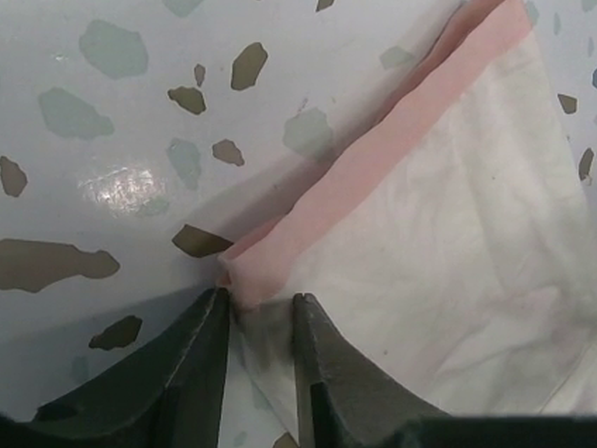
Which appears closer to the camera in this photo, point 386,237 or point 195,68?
point 195,68

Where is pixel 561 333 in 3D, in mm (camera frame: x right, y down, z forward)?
(123, 51, 257)

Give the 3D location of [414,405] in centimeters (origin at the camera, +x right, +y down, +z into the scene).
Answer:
(1.6, 2.6, 7.8)

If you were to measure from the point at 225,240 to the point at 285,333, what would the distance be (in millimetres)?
32

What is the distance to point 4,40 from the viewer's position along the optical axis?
0.107 m

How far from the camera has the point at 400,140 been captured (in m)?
0.166

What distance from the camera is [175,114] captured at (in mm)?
133

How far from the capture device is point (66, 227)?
0.404 feet

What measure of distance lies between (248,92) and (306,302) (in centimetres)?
5.6

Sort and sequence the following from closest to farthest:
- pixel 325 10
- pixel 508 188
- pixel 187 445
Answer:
pixel 187 445
pixel 325 10
pixel 508 188

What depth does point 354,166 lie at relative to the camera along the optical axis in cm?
15.8

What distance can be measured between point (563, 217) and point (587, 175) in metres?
0.058

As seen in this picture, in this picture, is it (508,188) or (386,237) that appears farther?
(508,188)

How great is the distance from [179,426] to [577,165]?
237 millimetres

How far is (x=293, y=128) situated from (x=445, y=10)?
0.072 meters

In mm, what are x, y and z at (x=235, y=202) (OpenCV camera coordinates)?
(-17, -6, 149)

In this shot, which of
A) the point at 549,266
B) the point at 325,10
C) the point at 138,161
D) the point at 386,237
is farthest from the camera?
the point at 549,266

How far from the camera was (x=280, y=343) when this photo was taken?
15.9cm

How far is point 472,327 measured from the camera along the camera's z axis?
0.217 meters

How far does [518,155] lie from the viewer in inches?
7.88

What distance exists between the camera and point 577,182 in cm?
22.3

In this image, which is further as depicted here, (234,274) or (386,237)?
(386,237)

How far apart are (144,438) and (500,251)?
0.578ft
